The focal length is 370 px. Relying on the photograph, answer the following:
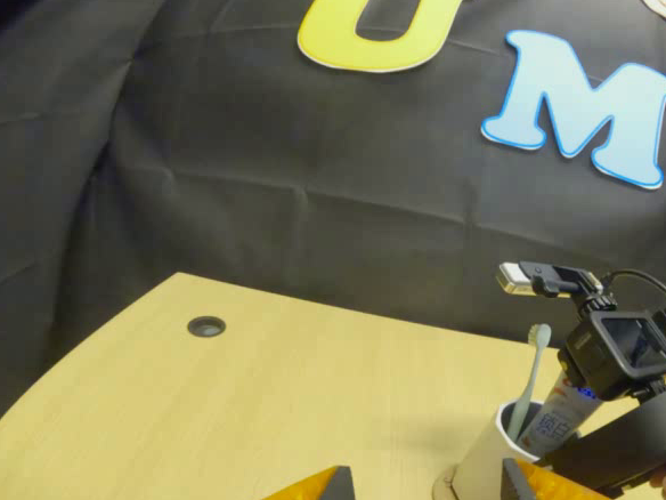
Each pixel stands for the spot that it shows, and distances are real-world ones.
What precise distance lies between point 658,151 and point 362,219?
70.9 cm

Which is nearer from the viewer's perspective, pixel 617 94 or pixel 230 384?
pixel 230 384

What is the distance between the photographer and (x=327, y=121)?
28.77 inches

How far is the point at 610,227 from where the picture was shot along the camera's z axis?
63.2 centimetres

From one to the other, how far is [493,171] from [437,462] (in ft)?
2.013

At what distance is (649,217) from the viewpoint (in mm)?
601

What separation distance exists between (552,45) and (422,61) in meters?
0.294

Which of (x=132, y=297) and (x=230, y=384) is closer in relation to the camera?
(x=230, y=384)

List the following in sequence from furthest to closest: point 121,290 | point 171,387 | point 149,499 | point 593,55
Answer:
1. point 121,290
2. point 593,55
3. point 171,387
4. point 149,499

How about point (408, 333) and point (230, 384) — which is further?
point (408, 333)

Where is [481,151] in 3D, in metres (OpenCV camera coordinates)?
(0.287, -0.239, 0.678)

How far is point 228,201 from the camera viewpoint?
2.659 ft

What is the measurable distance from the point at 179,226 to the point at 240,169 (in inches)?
8.61

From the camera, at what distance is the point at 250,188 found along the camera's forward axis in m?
0.794

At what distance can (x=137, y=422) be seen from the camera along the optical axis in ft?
1.118

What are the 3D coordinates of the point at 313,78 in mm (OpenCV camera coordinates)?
(-67, -420, 713)

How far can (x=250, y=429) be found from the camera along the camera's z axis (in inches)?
14.40

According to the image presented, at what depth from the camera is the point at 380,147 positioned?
2.369ft

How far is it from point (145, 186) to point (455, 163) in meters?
0.734

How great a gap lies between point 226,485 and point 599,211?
851 mm

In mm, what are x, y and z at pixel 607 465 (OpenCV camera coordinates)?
(141, 128, 120)

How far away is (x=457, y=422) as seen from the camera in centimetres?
40.6

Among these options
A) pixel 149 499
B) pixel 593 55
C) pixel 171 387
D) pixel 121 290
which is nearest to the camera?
pixel 149 499
